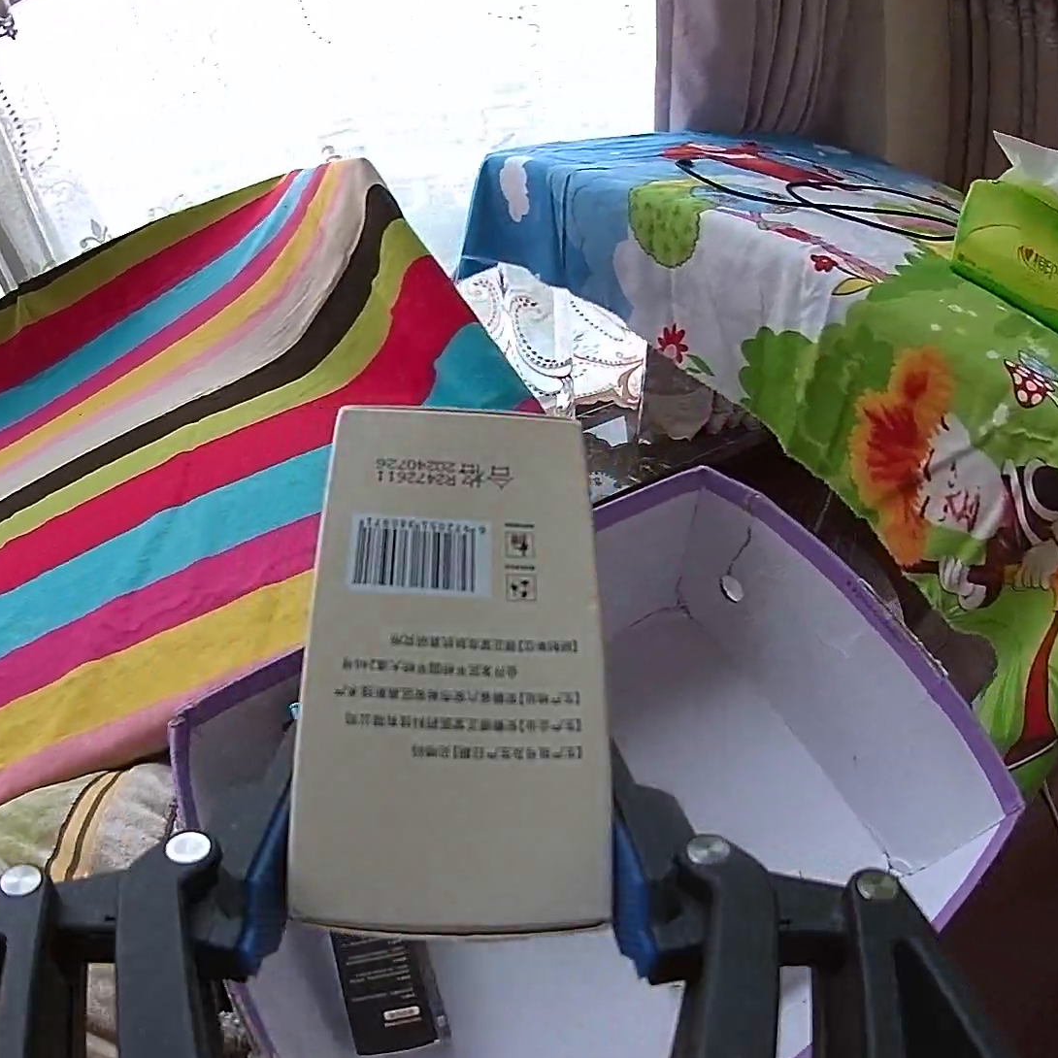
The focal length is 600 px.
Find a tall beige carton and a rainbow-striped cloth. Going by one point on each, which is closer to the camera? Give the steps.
Tall beige carton: pixel (451, 673), depth ≈ 9.2 cm
Rainbow-striped cloth: pixel (131, 441), depth ≈ 44.2 cm
Comparison: 9.2 < 44.2
Closer: tall beige carton
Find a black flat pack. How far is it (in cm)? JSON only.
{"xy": [387, 1001], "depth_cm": 21.4}
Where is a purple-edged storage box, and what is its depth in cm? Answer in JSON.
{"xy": [955, 712], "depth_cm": 18.3}
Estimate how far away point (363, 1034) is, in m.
0.21
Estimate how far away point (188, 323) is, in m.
0.54
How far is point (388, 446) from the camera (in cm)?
10.9
